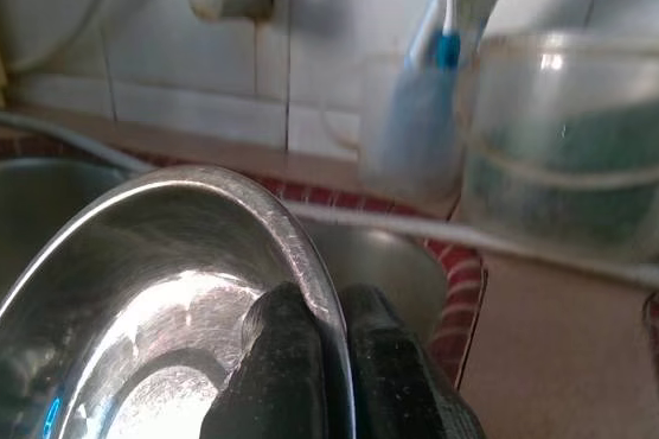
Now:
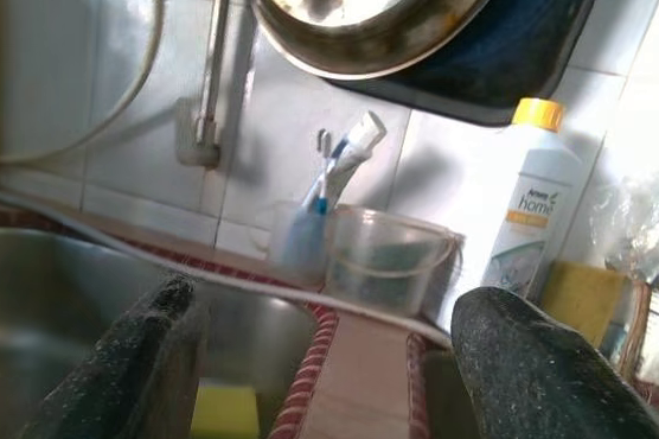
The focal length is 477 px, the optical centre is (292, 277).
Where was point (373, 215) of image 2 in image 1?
[564, 45]
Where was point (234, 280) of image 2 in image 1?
[308, 208]
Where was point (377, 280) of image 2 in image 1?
[572, 195]
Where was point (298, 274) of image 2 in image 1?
[410, 186]
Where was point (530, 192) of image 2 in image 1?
out of view
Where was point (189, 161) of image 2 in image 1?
[211, 13]
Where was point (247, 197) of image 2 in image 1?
[322, 60]
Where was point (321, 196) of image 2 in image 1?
[447, 29]
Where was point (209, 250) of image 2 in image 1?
[278, 160]
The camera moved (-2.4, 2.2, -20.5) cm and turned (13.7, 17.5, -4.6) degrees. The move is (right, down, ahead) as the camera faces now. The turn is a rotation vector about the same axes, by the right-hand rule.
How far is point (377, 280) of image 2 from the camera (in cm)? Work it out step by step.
Same point in image 1: (572, 195)
Lens distortion: small
With the camera's turn undone = (572, 195) rotated by (-13.7, -17.5, 4.6) degrees = (400, 328)
Disparity in y = 328 - 280 = 48 px
Pixels from centre = 328 - 277 = 51 px
Depth = (focal length * move down - pixels from centre * move ahead) / disparity = (477 * 2.2 - 51 * (-20.5)) / 48 = (1049.4 - (-1045.5)) / 48 = 2094.9 / 48 = 43.6 cm
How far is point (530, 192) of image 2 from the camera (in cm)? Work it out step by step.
Same point in image 1: out of view, so can't triangulate
Estimated depth ~ 42.1 cm
